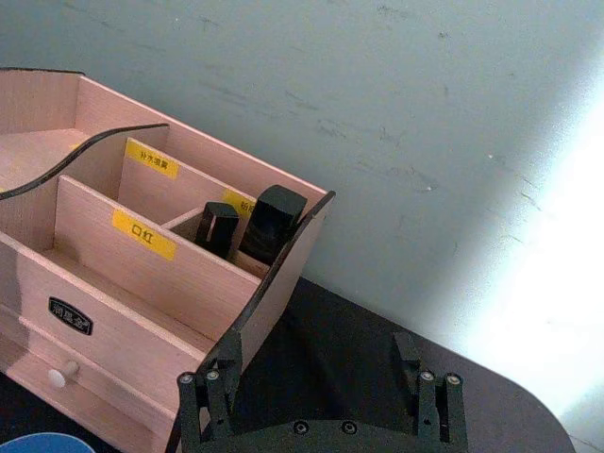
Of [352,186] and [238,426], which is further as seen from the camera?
[352,186]

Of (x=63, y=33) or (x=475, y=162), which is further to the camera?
(x=63, y=33)

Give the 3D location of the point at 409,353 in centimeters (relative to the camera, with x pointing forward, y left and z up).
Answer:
(14.8, -4.4, -5.1)

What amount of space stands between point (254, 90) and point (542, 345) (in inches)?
16.90

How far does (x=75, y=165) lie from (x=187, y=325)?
13.7cm

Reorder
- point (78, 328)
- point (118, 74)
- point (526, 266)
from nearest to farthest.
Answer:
point (78, 328)
point (526, 266)
point (118, 74)

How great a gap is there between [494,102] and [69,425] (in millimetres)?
413

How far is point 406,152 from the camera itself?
37.9 centimetres

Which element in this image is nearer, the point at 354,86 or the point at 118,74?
the point at 354,86

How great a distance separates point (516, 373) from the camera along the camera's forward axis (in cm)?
43.8

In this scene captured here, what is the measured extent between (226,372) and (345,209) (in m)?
0.299

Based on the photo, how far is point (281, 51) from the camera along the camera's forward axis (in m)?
0.376

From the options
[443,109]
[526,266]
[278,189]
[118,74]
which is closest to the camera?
[278,189]

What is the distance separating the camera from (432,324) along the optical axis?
444 millimetres

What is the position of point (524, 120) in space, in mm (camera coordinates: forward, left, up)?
(340, -207, 98)

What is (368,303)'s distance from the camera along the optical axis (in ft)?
1.504

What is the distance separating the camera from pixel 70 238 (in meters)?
0.266

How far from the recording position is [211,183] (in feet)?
0.928

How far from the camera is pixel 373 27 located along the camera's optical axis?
1.134ft

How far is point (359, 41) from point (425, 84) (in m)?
0.075

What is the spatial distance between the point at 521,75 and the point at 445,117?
7.0cm

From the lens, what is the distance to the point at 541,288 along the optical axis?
393 mm

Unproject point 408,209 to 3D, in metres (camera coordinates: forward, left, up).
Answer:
(0.400, -0.117, 0.019)
